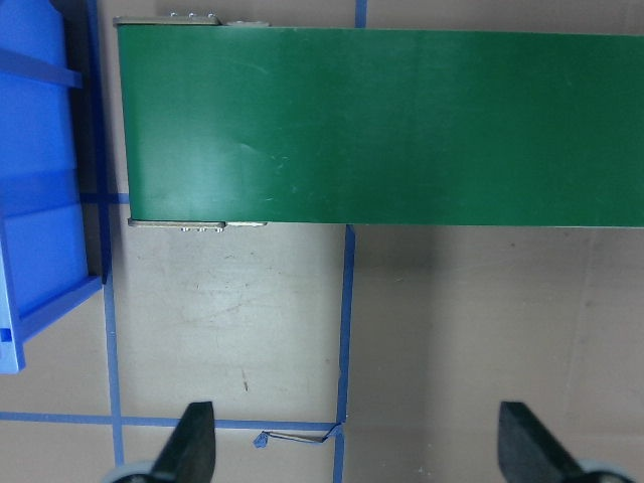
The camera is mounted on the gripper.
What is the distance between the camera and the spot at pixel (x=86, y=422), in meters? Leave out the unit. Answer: 0.496
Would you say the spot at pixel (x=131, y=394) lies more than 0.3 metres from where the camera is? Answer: Yep
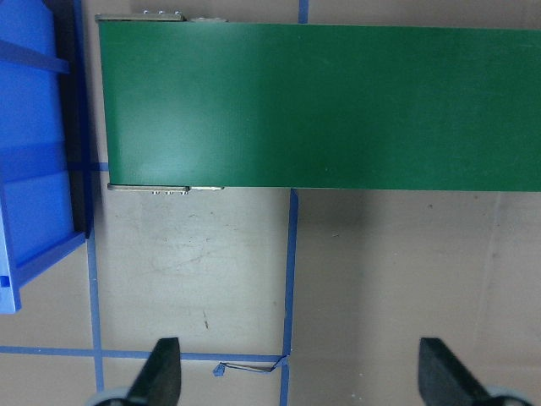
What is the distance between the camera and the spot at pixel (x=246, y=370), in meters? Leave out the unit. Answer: 0.501
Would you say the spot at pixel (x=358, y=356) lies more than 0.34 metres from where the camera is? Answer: Yep
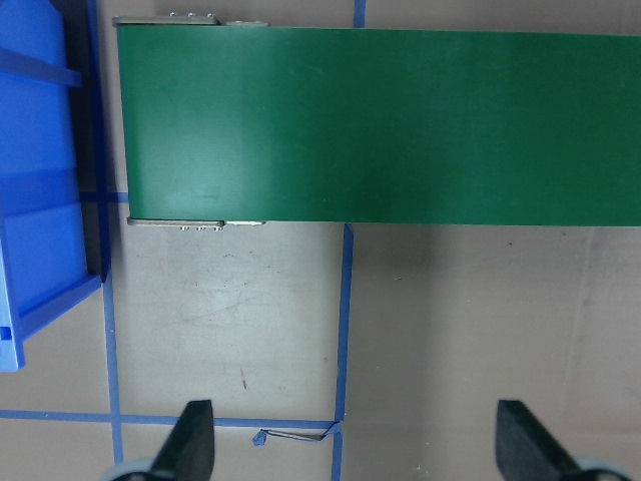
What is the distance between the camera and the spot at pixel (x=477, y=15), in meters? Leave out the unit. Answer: 0.414
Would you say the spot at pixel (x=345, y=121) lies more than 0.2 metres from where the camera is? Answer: Yep
